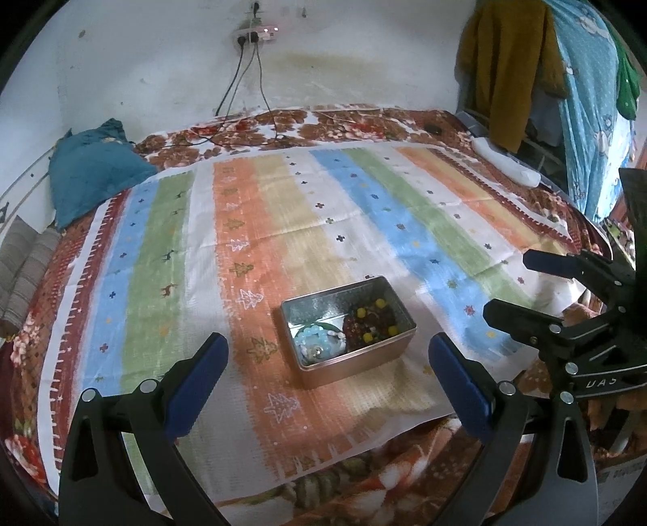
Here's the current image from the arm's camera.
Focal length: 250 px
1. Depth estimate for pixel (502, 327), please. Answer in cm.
11
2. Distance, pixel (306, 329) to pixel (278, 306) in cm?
6
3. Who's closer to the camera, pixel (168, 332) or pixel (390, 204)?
pixel (168, 332)
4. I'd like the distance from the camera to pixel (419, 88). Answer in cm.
104
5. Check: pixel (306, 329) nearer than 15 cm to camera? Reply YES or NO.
NO
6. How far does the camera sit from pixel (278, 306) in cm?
36
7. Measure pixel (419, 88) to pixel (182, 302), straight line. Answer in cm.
144
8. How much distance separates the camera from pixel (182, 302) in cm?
34
